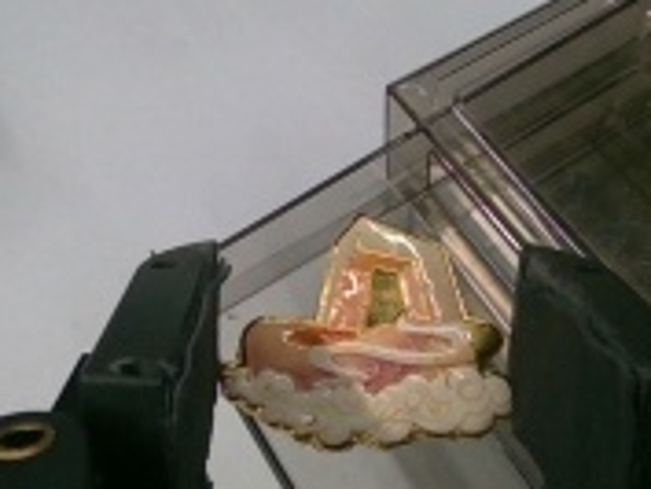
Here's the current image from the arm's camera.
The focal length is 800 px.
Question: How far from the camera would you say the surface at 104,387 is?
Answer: 6.9 centimeters.

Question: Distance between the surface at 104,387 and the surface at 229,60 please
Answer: 26.7 centimeters.

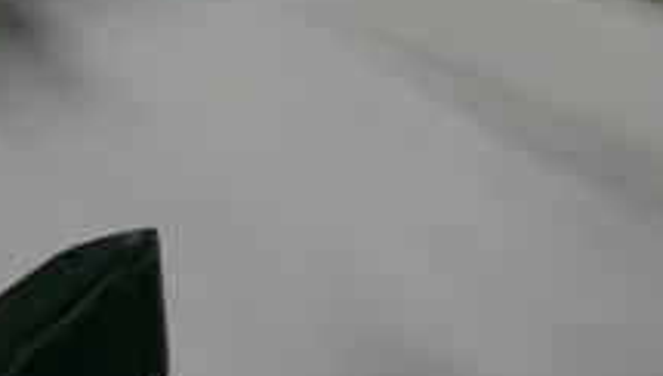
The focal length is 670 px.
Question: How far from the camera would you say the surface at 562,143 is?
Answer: 19.2 centimeters.

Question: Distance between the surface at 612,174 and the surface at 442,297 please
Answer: 5.9 centimeters.

